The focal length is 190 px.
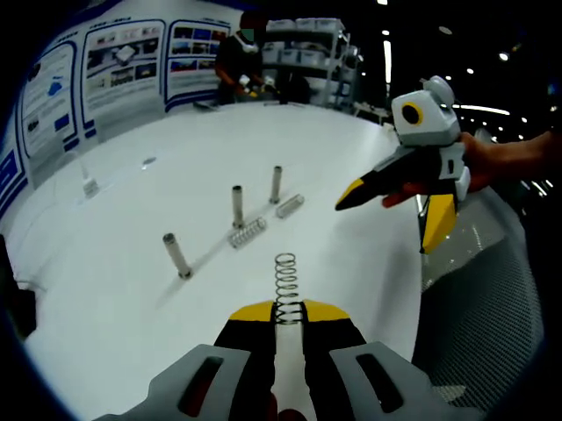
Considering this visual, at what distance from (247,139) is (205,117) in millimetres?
430

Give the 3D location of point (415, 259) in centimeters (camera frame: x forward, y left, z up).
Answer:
(22.3, -19.8, -6.6)

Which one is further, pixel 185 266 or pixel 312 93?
pixel 312 93

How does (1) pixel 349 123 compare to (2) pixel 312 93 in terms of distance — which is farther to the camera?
(2) pixel 312 93

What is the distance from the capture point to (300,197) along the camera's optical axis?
284 millimetres

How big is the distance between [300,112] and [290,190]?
3.103 ft

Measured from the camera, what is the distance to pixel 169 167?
341mm

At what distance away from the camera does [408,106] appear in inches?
5.44

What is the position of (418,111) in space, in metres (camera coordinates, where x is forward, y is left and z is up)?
(0.132, -0.138, 0.106)

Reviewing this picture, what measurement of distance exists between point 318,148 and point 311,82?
2.185m

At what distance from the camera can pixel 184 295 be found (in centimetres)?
15.4

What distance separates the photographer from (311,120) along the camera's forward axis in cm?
85.9

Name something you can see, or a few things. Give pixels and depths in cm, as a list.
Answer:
- pins (237,209): 21.5 cm

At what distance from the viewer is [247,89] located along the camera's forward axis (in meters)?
1.165

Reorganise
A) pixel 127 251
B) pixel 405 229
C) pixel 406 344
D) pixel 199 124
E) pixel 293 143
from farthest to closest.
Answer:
pixel 199 124, pixel 293 143, pixel 405 229, pixel 127 251, pixel 406 344

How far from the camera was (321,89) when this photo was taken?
1.937 metres

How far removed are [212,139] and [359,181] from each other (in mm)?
448

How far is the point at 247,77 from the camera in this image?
44.11 inches
